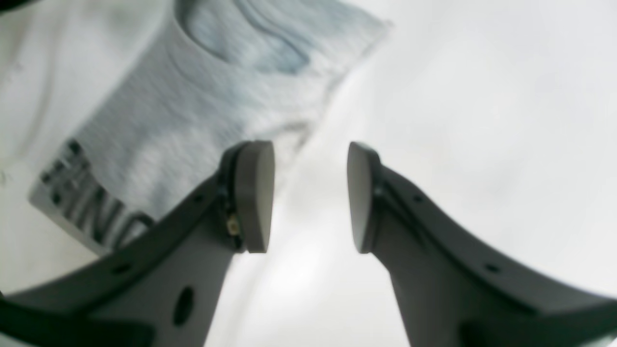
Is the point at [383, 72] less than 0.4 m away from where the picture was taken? yes
